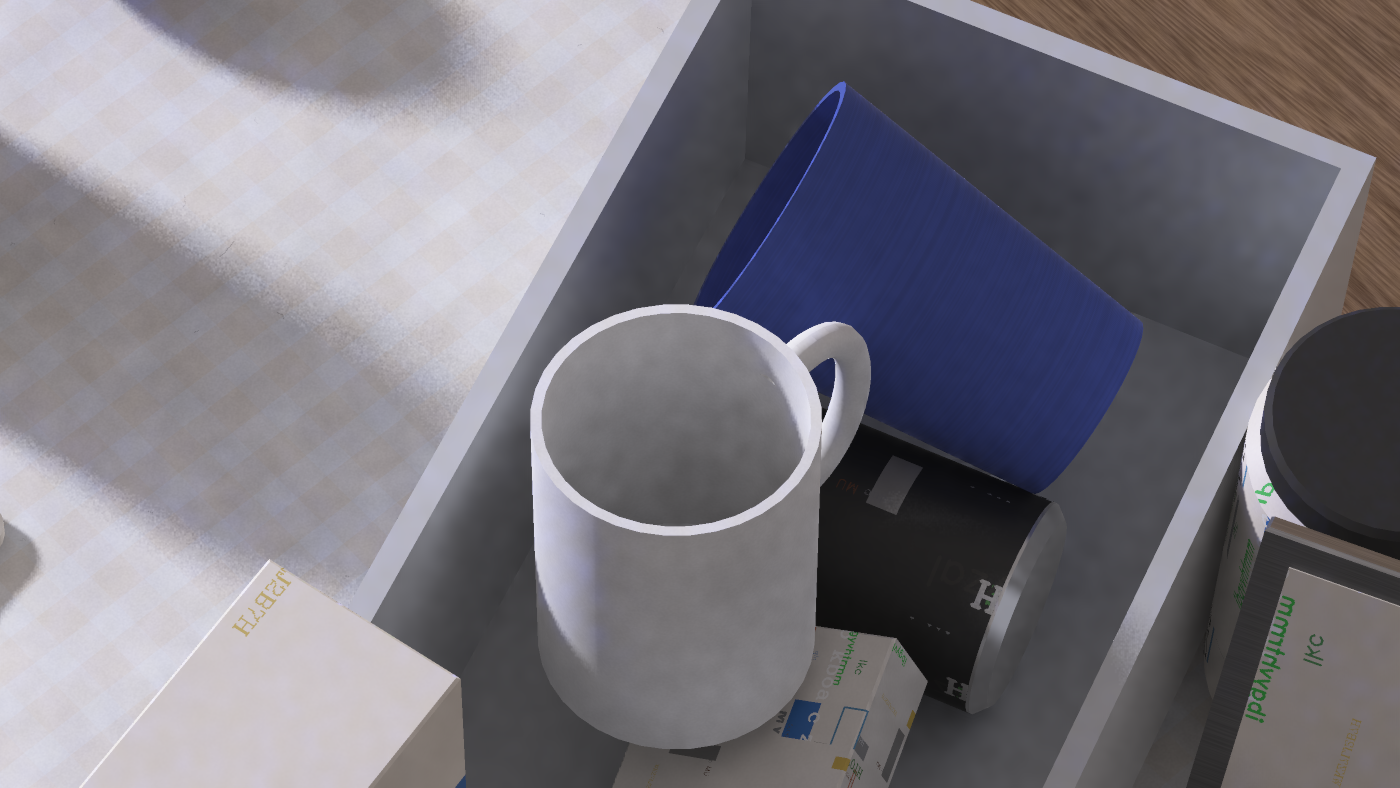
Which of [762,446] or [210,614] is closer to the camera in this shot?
[762,446]

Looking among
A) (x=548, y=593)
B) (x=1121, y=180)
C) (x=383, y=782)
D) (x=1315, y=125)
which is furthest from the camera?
(x=1315, y=125)

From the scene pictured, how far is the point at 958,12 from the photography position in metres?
1.586

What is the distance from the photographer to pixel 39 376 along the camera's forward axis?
165.8 cm

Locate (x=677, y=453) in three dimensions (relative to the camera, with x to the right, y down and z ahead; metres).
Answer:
(-0.006, 0.017, 1.537)

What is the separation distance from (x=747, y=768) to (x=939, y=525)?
92 millimetres

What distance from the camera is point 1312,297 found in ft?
5.071

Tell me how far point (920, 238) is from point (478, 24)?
0.798ft

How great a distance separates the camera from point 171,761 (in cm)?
127.3

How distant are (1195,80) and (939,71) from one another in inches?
49.38

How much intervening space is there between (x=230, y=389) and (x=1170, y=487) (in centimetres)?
28.6

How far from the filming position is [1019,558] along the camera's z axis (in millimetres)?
1552

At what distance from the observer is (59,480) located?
1.640 m

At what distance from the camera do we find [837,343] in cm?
150.3

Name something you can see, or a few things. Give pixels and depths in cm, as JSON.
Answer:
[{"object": "cup", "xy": [926, 295], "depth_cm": 153.5}]

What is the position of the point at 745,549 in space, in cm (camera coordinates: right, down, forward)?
(1.2, 4.1, 145.4)

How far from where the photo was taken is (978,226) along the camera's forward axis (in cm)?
154.7

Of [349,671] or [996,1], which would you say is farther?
[996,1]
